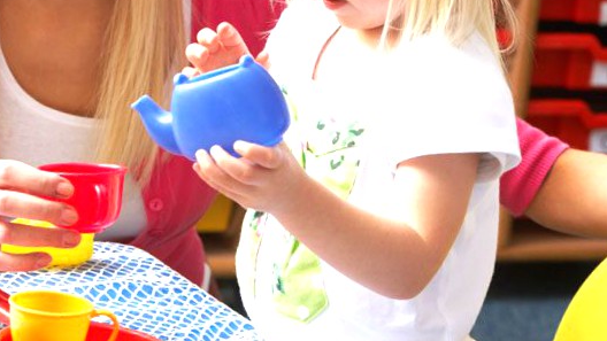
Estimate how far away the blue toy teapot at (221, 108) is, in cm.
150.7
